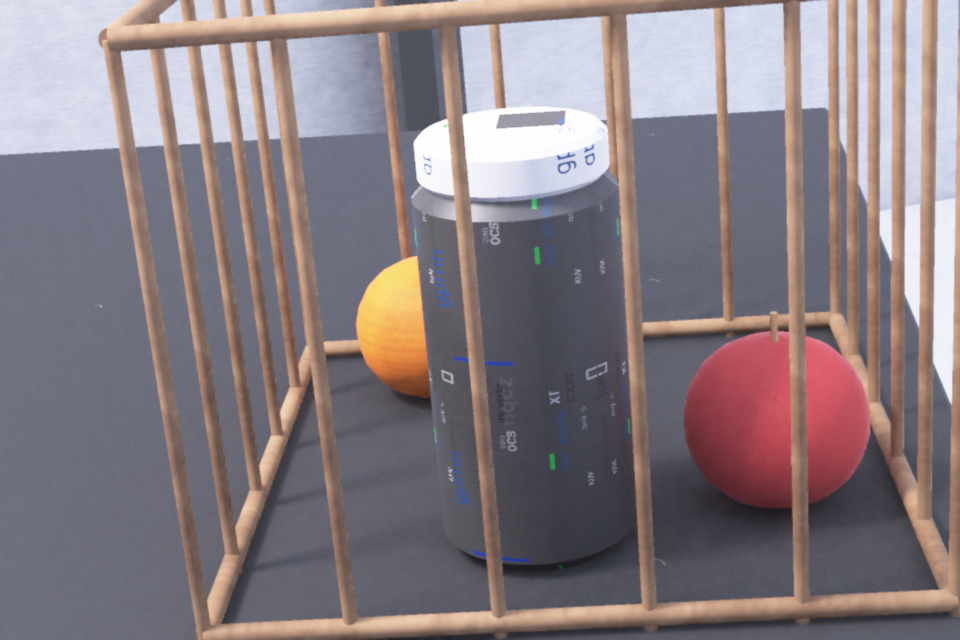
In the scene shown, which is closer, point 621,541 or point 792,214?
point 792,214

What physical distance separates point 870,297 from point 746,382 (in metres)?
0.094

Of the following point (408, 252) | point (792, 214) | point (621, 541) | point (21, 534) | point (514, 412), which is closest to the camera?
point (792, 214)

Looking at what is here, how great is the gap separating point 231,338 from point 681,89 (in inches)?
124.76

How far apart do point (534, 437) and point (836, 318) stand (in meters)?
0.240

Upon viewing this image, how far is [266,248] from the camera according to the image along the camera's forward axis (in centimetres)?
91.5

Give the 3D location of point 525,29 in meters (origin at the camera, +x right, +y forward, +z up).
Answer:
(0.095, 3.536, 0.608)

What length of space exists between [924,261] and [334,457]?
0.627 ft

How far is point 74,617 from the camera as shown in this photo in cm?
55.4

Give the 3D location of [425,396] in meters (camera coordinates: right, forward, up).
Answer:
(-0.022, 0.692, -0.031)

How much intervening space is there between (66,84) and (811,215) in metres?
2.644

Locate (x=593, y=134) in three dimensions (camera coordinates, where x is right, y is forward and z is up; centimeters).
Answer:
(3.5, 52.0, 5.7)

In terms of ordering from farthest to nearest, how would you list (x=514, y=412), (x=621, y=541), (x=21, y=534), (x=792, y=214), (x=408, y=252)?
(x=408, y=252), (x=21, y=534), (x=621, y=541), (x=514, y=412), (x=792, y=214)

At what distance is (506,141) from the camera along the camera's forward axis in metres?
0.519

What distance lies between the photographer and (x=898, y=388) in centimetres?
58.9

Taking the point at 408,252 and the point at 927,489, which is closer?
the point at 927,489

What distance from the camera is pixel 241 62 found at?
339.2cm

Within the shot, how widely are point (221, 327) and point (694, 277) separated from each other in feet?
0.749

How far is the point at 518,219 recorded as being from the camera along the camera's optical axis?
50.9 centimetres

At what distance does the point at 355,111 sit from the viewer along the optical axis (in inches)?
137.40

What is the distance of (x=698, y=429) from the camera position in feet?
1.873

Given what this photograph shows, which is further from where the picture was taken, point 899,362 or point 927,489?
point 899,362

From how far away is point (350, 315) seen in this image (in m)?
0.805
